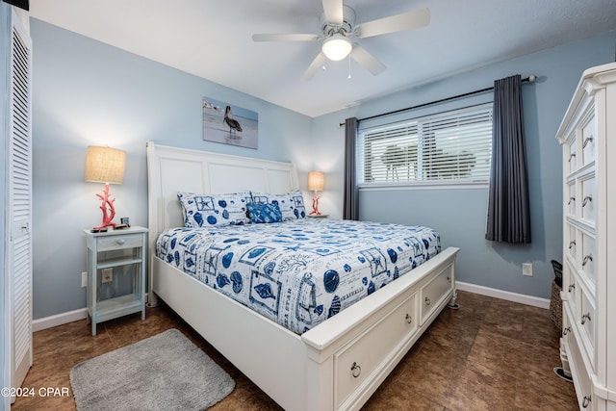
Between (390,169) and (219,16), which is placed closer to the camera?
(219,16)

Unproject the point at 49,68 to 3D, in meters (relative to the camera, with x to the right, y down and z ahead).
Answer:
(-2.11, -1.12, 2.12)

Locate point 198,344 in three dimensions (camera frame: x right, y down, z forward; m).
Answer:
(-0.78, 0.99, 1.85)

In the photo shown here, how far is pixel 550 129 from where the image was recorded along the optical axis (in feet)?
8.04

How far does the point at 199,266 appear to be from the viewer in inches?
70.7

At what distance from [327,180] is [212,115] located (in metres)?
2.00

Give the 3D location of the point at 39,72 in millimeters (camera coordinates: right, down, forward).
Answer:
(-2151, -1066, 2074)

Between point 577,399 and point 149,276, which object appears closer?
point 577,399

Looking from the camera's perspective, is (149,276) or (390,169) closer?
(149,276)

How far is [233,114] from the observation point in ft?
11.1

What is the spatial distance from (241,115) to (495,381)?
356 cm

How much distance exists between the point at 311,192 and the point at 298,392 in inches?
137

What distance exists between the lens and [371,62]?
221cm

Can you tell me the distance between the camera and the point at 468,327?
82.7 inches

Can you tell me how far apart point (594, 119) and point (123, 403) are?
2.44 meters

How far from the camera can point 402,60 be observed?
8.74 feet

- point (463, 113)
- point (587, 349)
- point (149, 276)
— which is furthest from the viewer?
point (463, 113)

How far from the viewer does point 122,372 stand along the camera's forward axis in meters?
1.54

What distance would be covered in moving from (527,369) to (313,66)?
2.68m

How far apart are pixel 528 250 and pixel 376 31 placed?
2514 mm

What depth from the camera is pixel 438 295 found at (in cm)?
214

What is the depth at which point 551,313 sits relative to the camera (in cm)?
215

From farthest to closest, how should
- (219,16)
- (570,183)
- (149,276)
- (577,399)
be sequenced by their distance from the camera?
(149,276) > (219,16) > (570,183) > (577,399)
